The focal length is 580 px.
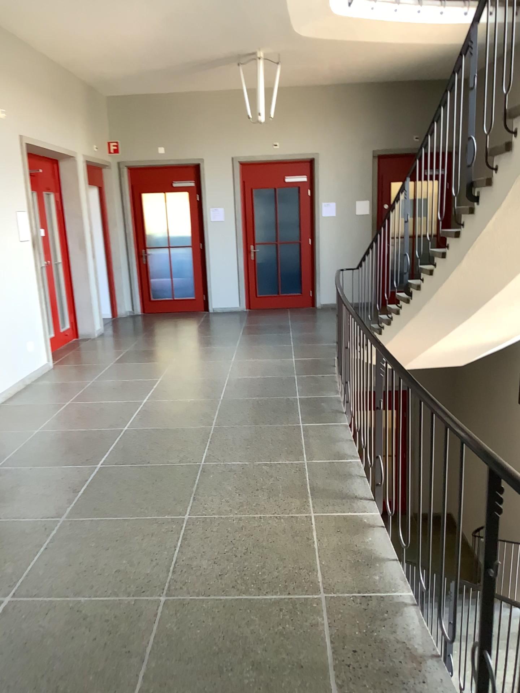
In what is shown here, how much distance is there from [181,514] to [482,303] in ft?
9.22

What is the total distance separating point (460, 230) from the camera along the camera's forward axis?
3.84 m

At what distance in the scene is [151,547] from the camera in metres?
2.87

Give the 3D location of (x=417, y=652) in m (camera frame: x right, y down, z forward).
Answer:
(0.58, 1.16, 2.12)

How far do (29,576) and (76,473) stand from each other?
108cm

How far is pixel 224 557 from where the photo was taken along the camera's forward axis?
9.07 ft

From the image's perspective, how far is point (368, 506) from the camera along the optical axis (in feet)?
10.5

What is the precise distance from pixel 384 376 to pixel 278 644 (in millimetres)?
1368

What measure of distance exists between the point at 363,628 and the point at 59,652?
46.1 inches

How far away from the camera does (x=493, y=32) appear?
3152mm

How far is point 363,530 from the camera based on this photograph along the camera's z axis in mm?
2967

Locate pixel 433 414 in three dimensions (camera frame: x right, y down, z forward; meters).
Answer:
(0.66, 0.28, 2.17)

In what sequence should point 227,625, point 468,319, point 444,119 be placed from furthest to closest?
point 468,319, point 444,119, point 227,625

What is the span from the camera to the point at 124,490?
3469 millimetres

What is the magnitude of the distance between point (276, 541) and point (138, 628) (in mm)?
833

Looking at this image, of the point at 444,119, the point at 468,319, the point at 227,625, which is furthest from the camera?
the point at 468,319

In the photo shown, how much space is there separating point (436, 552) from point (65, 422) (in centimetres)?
334

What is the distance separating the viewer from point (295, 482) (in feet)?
11.6

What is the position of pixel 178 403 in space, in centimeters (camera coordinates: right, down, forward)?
(-69, 56, 498)

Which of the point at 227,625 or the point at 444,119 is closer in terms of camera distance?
the point at 227,625

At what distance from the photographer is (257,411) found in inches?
186

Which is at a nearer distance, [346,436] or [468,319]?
[346,436]
